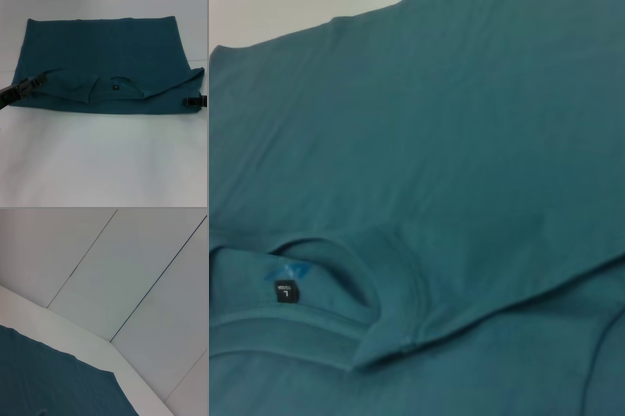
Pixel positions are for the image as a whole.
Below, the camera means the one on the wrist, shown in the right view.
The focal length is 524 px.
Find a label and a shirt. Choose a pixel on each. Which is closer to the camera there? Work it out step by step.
Label: at (283, 293), depth ≈ 34.1 cm
Shirt: at (452, 129), depth ≈ 39.4 cm
Comparison: 34.1 < 39.4
Closer to the camera: label
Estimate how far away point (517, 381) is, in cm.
24.1
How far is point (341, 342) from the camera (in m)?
0.298
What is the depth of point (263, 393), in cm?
29.7
